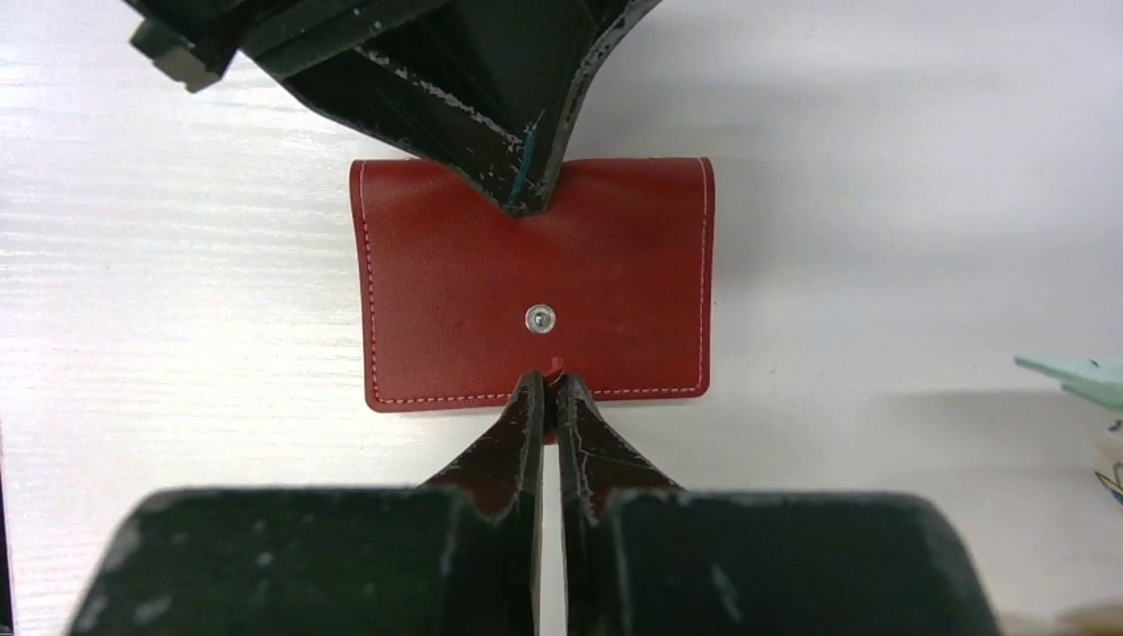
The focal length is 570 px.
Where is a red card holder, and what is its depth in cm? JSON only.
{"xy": [601, 261], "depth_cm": 16.7}
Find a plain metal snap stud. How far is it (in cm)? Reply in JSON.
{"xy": [539, 314], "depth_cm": 16.9}
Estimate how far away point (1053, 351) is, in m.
0.210
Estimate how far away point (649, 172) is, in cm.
16.4
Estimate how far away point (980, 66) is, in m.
0.198
